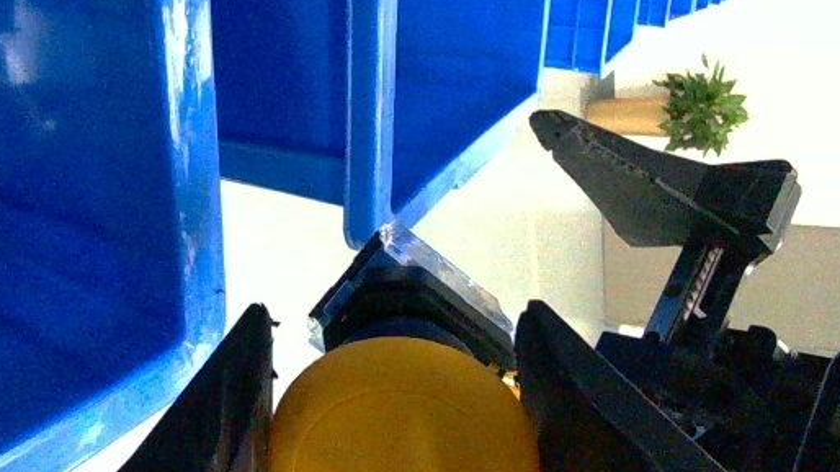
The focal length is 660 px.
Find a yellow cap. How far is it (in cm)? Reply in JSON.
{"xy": [406, 458], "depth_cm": 8.3}
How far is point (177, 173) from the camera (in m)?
0.181
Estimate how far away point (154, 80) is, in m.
0.173
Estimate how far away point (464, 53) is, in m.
0.568
